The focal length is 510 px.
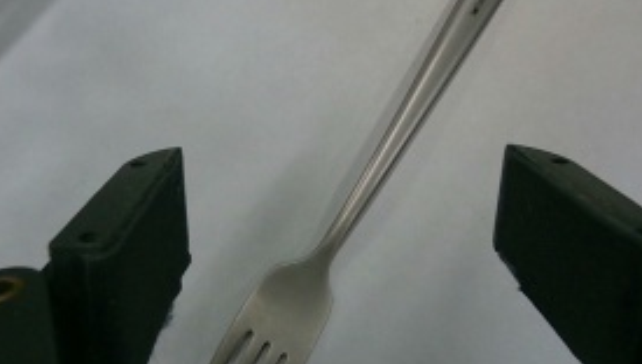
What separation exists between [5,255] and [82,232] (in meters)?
0.098

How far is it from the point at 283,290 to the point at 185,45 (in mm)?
82

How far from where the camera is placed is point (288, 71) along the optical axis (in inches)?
6.25

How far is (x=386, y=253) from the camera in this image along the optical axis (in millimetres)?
156

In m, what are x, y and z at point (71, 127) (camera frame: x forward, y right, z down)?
(0.151, -0.076, -0.017)

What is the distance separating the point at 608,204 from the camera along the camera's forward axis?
0.253ft

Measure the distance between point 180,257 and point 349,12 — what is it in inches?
4.06

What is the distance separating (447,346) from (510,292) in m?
0.025

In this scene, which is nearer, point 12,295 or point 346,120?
point 12,295

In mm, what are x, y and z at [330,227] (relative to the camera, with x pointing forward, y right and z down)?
(155, 3, 14)

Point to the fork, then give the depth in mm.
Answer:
(393,131), 160 mm

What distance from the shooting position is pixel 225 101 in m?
0.156

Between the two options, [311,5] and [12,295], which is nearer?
[12,295]

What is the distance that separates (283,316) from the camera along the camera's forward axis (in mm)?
150

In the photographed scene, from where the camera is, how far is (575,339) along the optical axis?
0.083m

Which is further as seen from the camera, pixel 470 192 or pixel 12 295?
pixel 470 192

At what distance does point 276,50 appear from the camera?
159 millimetres

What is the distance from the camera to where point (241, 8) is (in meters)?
0.160
